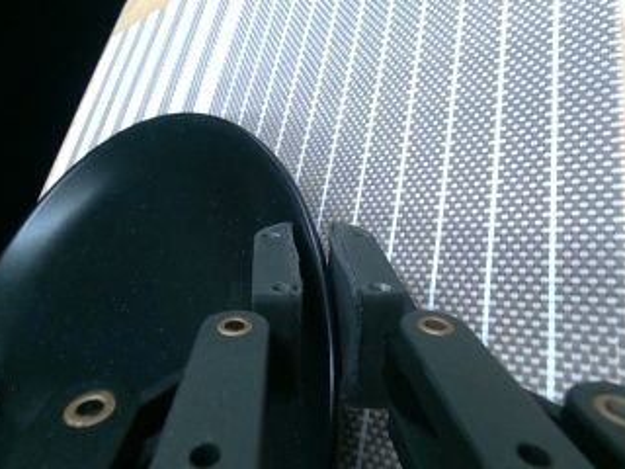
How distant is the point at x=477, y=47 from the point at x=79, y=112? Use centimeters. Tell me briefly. Looks like 27.7 centimetres.
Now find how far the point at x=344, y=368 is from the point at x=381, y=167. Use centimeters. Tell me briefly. ~7.0 centimetres
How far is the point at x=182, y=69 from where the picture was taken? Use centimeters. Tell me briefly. The camera is 23.0 centimetres from the point at x=182, y=69.
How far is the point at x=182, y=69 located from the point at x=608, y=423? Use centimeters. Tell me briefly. Best guess: 23.5 centimetres.
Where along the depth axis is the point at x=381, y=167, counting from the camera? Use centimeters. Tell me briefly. The point at x=381, y=167 sits about 13.2 centimetres away.
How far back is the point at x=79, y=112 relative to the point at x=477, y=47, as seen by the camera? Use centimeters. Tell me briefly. Close to 16.6 centimetres.
